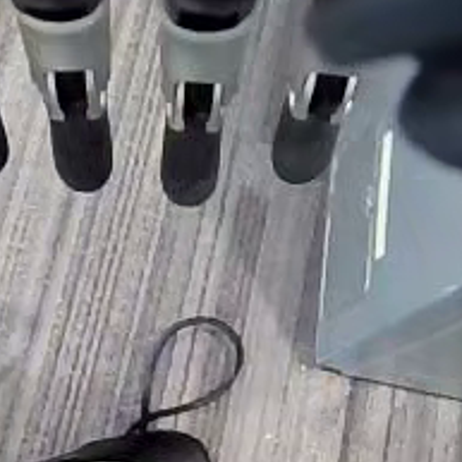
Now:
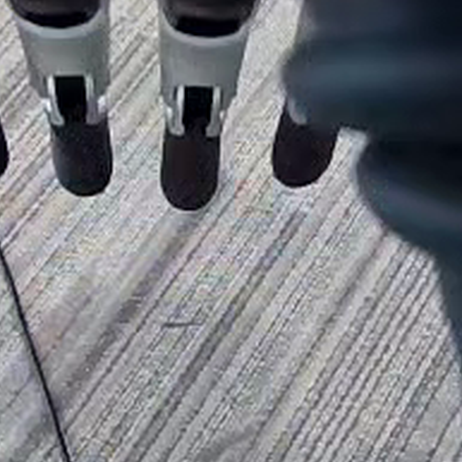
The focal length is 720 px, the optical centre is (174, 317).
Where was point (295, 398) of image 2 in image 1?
[48, 318]
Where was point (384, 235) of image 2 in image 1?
hidden
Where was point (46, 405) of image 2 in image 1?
out of view
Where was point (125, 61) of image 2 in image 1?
out of view
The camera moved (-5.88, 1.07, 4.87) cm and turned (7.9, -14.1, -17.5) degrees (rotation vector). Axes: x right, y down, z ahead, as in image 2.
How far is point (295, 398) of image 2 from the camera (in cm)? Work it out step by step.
Same point in image 1: (48, 318)
Lens distortion: small
With the camera's turn undone = (48, 318) rotated by (-7.9, 14.1, 17.5) degrees = (214, 405)
Disparity in x = 214 − 295 = -81 px
Pixels from centre = 214 − 174 = 40 px
Depth = (focal length × move right − pixels from centre × move ahead) ÷ disparity = (720 × (-5.88) − 40 × 4.87) ÷ (-81) = (-4233.6 − 194.8) ÷ (-81) = -4428.4 ÷ (-81) = 54.7 cm
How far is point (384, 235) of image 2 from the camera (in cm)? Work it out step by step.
Same point in image 1: hidden, so can't triangulate
Depth ≈ 58.6 cm
